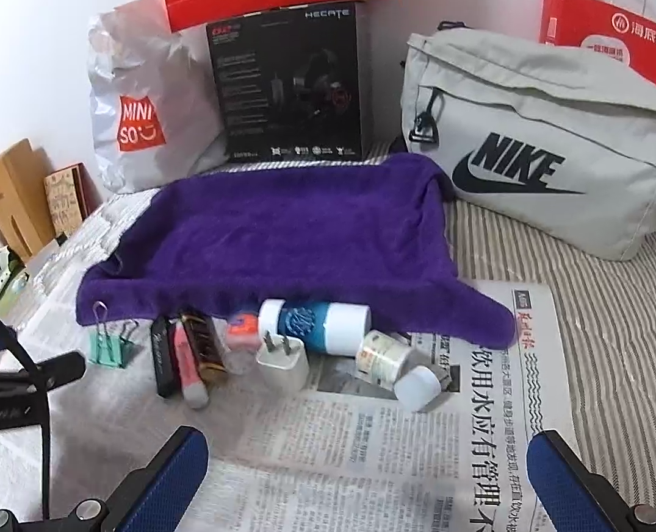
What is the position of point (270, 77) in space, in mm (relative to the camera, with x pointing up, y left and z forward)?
(262, 83, 467)

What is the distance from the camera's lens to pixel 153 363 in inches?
10.47

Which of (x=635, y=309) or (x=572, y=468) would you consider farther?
(x=635, y=309)

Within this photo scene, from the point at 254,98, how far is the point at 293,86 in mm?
62

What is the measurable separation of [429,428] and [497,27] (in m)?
0.526

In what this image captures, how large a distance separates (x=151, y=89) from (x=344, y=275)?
0.366 metres

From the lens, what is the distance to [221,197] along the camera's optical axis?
0.454 metres

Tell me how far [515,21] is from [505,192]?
297 millimetres

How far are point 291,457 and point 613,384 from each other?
0.765 feet

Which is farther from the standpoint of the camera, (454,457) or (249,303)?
(249,303)

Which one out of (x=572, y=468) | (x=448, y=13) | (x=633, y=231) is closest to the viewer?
(x=572, y=468)

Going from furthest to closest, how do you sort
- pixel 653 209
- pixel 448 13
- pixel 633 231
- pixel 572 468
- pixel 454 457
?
pixel 448 13, pixel 633 231, pixel 653 209, pixel 454 457, pixel 572 468

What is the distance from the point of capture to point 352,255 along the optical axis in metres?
0.343

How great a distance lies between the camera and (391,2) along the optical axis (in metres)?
0.438

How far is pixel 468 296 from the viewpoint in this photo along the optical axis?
0.798 ft

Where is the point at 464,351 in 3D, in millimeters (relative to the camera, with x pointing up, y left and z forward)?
(-60, -96, 248)

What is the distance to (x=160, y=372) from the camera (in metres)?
0.254

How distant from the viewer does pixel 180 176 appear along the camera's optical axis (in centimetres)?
54.6

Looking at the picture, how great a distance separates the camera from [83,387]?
260 mm

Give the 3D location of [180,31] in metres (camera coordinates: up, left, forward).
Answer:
(0.361, 0.228, 0.456)

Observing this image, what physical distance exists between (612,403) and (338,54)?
47.3cm

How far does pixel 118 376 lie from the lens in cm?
26.7

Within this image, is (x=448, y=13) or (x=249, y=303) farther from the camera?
(x=448, y=13)
